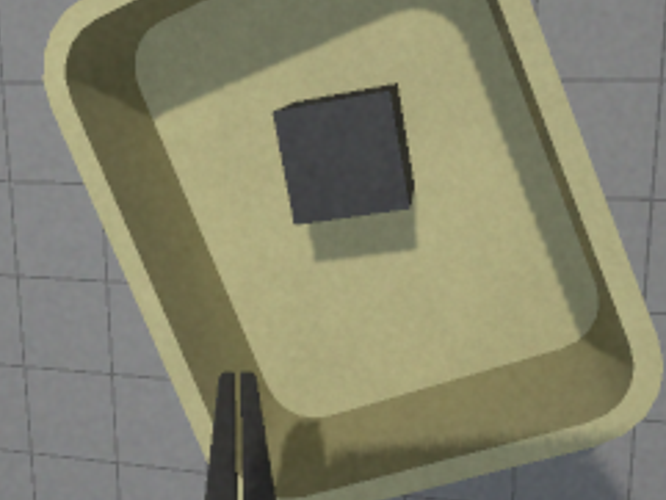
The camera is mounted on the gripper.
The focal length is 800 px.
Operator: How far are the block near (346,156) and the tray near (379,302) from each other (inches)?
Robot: 1.6 inches
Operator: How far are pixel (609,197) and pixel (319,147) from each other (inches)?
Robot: 2.3 inches
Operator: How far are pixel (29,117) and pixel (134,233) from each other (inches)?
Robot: 2.1 inches
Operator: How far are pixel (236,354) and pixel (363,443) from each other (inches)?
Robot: 1.2 inches
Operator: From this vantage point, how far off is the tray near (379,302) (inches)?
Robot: 6.7 inches
